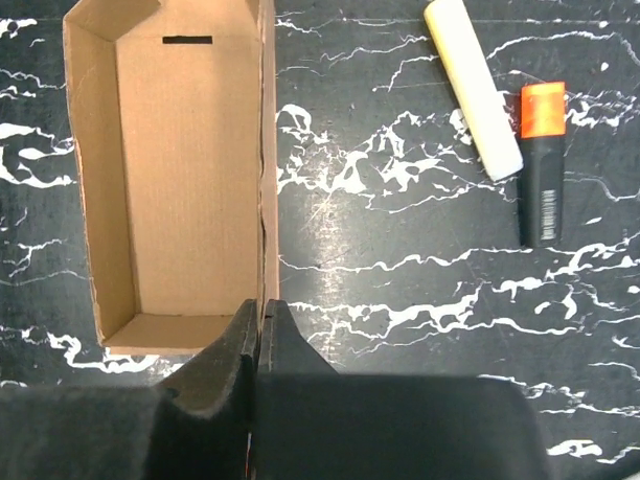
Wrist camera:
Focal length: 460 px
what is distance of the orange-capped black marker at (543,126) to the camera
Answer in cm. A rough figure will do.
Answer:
29 centimetres from the camera.
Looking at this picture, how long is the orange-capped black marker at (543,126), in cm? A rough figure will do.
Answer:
Best guess, 10 centimetres.
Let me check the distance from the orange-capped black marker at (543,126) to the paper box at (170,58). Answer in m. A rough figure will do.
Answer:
Around 0.24 metres, point to point.
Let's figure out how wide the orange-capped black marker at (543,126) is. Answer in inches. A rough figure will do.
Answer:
That'd be about 1 inch.
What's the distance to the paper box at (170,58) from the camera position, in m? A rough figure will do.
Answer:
Maybe 0.27 metres.
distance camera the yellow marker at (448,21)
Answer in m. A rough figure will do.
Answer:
The yellow marker at (448,21) sits about 0.27 metres away.
